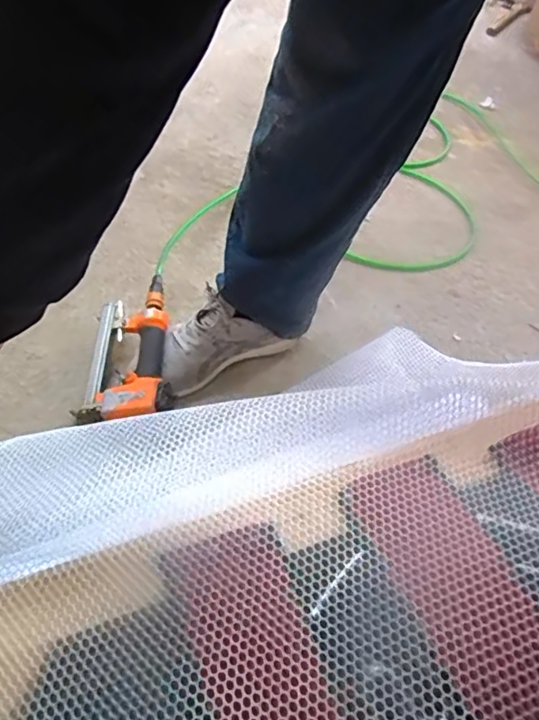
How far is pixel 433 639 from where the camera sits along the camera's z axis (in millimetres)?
396

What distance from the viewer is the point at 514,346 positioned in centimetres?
95.2

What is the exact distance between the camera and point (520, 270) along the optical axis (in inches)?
44.36

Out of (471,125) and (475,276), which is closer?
(475,276)

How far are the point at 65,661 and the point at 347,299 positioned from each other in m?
0.733

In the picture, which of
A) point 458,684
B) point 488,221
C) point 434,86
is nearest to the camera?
point 458,684

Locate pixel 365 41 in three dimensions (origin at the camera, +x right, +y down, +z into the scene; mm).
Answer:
(78, -259, 476)

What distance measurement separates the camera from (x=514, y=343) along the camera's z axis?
95.7cm

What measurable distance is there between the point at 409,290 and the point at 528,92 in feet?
3.066

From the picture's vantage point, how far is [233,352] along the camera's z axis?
82.5cm

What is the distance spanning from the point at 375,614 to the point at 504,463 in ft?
0.603

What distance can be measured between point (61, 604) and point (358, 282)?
74.9 cm

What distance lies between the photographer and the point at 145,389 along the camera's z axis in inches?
29.34

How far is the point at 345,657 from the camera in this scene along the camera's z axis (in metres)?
0.389

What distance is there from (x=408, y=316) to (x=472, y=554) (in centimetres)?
59.5

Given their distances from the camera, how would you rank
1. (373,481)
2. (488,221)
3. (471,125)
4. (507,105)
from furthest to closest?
(507,105) > (471,125) > (488,221) > (373,481)

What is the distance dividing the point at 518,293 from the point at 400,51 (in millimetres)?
678

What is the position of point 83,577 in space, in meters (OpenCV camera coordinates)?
(-0.140, 0.164, 0.426)

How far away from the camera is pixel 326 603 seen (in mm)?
418

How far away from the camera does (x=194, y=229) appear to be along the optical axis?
1.030 m

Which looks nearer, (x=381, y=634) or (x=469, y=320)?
(x=381, y=634)

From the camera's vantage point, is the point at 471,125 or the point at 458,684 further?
the point at 471,125

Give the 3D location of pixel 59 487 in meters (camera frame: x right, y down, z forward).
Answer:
(-0.232, 0.141, 0.624)
